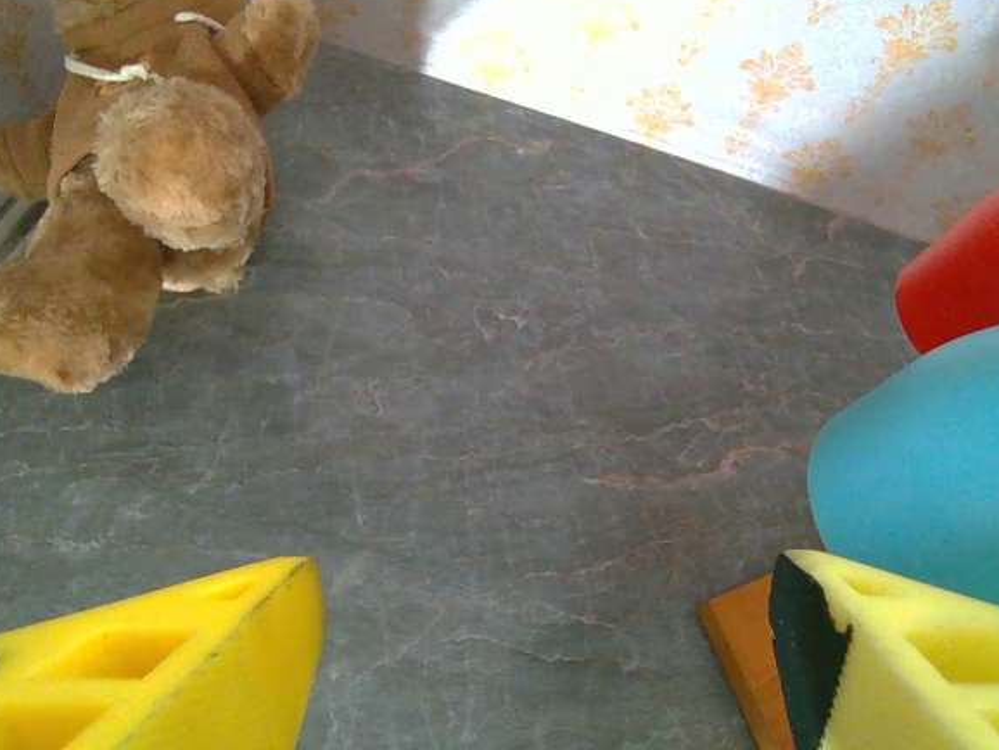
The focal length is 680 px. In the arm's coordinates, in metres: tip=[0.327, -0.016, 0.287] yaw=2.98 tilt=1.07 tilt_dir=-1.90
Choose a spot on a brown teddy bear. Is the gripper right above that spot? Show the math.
Brown teddy bear: at (149, 158)
Where the gripper would land: (377, 732)
Error right in the picture ~ -0.121 m
Error up in the picture ~ 0.176 m
Picture right, in the arm's axes = (cos(yaw), sin(yaw)) = (cos(2.98), sin(2.98)) = (-0.987, 0.161)
Picture up, in the arm's axes = (-sin(yaw), cos(yaw)) = (-0.161, -0.987)
Move = error right * picture right + error up * picture up = -0.121 * (-0.987, 0.161) + 0.176 * (-0.161, -0.987) = (0.091, -0.193) m
Target = tip + move = (0.327, -0.016) + (0.091, -0.193) = (0.418, -0.209) m
Distance to move = sqrt(0.091**2 + (-0.193)**2) = 0.213 m
Lined up (within 0.02 m)? 0.213 >= 0.02, so no
